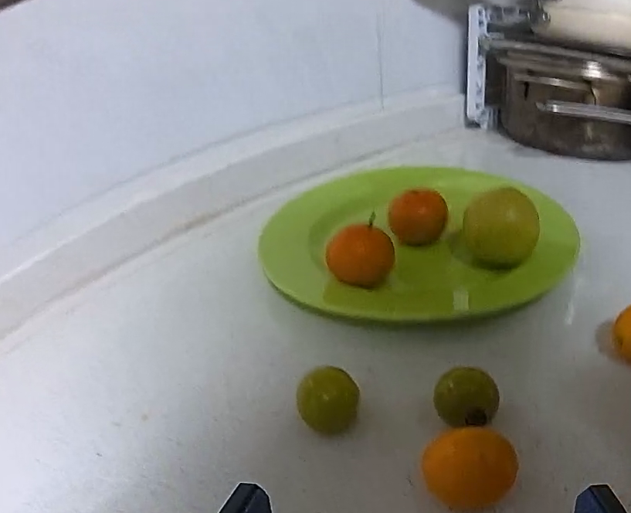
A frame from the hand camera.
<question>Between the spot at pixel (580, 473) and the spot at pixel (76, 412), how much farther out is the latter?</question>
<answer>8.8 centimetres</answer>
<question>Between the spot at pixel (42, 264) and the spot at pixel (306, 72), how much farther out is the latter?</question>
<answer>10.6 centimetres</answer>
<question>Between the spot at pixel (357, 313) and the spot at pixel (442, 53), how much farther out is the latter?</question>
<answer>30.4 centimetres</answer>
